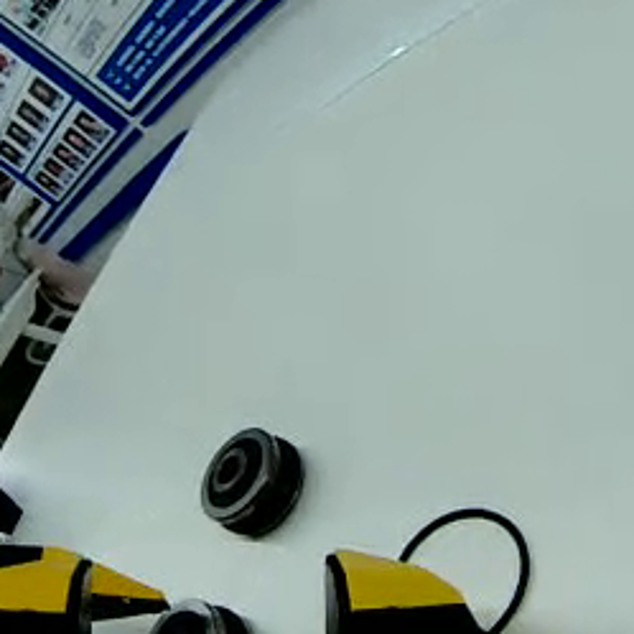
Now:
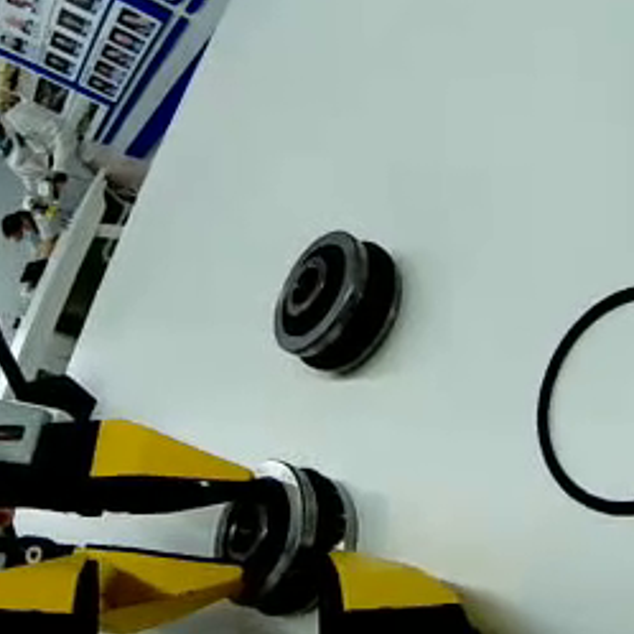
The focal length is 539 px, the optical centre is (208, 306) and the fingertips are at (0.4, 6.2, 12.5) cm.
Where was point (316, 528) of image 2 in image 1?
out of view
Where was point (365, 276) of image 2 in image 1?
[276, 468]
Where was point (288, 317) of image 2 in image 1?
[213, 492]
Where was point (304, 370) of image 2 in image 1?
[223, 532]
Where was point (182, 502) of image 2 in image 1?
[111, 613]
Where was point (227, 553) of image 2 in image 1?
out of view
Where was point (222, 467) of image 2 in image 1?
[141, 589]
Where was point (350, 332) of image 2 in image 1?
[261, 509]
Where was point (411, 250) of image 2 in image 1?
[314, 443]
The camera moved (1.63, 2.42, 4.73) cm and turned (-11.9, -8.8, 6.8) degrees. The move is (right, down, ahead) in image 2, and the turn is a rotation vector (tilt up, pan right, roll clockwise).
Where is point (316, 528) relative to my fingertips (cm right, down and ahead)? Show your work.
Match in image 1: out of view, so can't triangulate
Estimated depth: about 12.1 cm
Right of the camera: about 2.6 cm
Down from the camera: about 5.4 cm
Offset = (right, down, depth) - fingertips = (2.6, 5.4, 12.1) - (0.4, 6.2, 12.5) = (2.2, -0.8, -0.4) cm
Between the fingers? maybe
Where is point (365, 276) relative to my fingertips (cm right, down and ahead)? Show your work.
Match in image 1: (276, 468)
Lens distortion: too large to triangulate
Estimated depth: about 14.7 cm
Right of the camera = (x - centre x) * depth / focal length = (365 - 208) * 14.7 / 539 = 4.3 cm
Down from the camera = (y - centre y) * depth / focal length = (276 - 306) * 14.7 / 539 = -0.8 cm
Offset = (right, down, depth) - fingertips = (4.3, -0.8, 14.7) - (0.4, 6.2, 12.5) = (3.9, -7.0, 2.2) cm
Between the fingers? no
